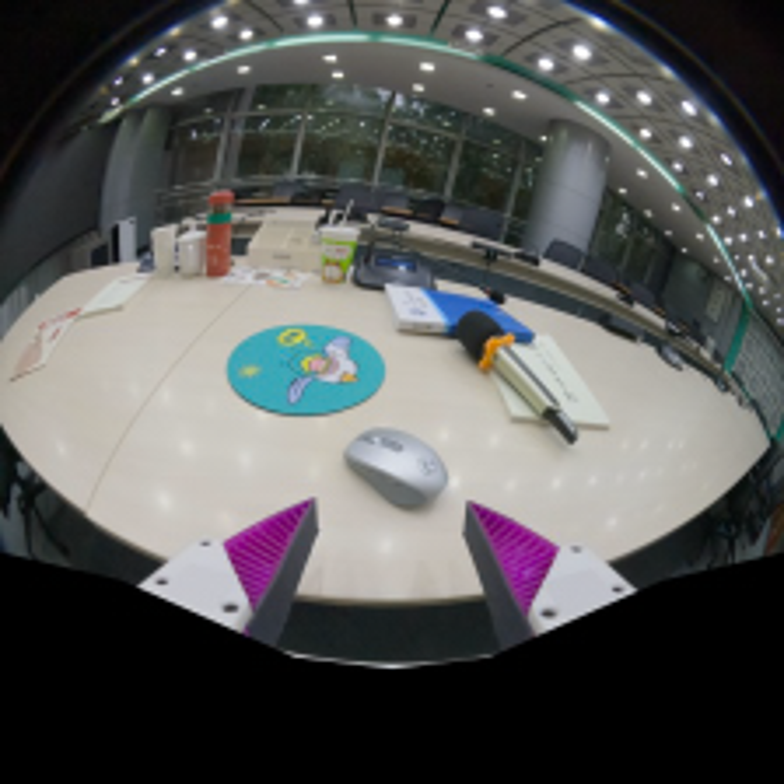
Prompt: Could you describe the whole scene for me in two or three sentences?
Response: A gripper with two jaws reaches toward a pale table in a large room that looks like a meeting space. The table holds various everyday items, with more furniture further back. Large windows line the far side, and many bright lights dot the ceiling.

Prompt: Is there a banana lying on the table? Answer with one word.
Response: No

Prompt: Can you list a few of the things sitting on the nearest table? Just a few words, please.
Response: Mouse, round mat, red bottle, cup, papers

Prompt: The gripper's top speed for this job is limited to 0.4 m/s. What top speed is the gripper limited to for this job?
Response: The gripper is limited to a top speed of 0.4 m/s.

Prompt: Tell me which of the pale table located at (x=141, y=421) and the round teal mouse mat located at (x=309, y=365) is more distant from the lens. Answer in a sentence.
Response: Comparing how far the pale table located at (x=141, y=421) and the round teal mouse mat located at (x=309, y=365) are from the camera, the farther is the round teal mouse mat.

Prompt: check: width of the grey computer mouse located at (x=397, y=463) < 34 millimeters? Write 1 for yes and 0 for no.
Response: 0

